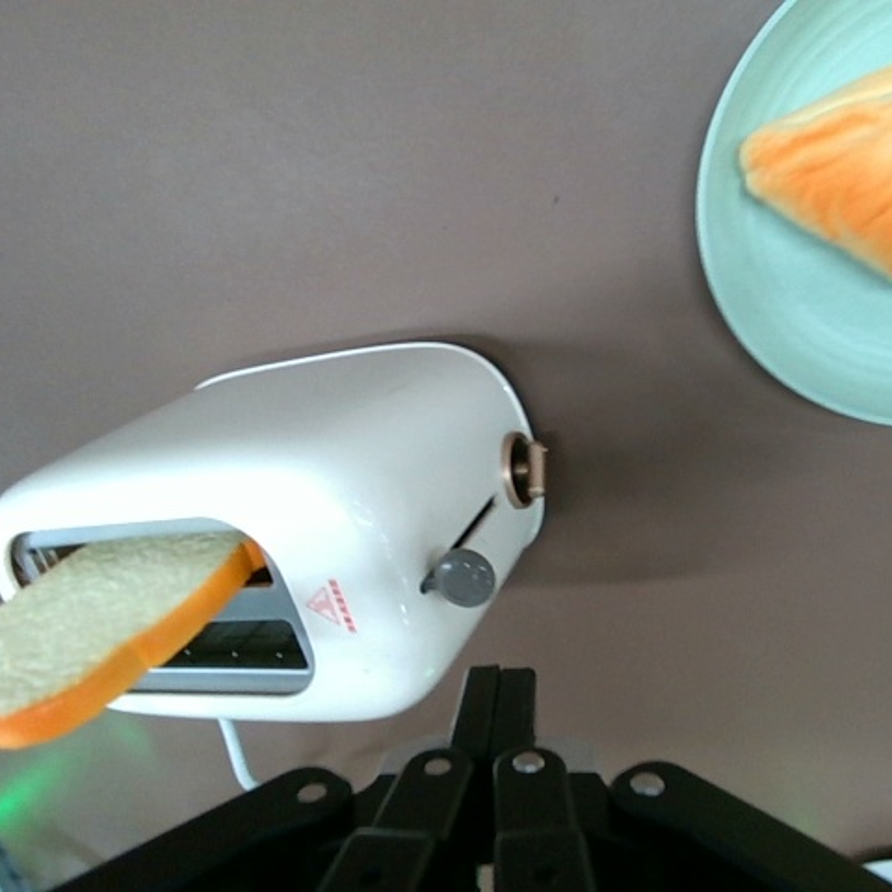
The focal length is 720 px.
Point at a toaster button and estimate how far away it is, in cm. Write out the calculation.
Pixel: (458, 578)
Endpoints: (436, 565), (493, 590)
Size in the image = √((493 − 436)² + (590 − 565)²) = 62 px
True size ≈ 2.3 cm
Depth = focal length × true size / size in the image = 720 × 2.3 / 62 = 26.7 cm
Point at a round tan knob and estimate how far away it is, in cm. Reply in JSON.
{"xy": [526, 469], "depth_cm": 36.4}
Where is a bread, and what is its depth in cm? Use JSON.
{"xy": [90, 632], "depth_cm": 26.1}
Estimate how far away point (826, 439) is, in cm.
35.7
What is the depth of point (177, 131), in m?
0.386
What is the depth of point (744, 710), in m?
0.437
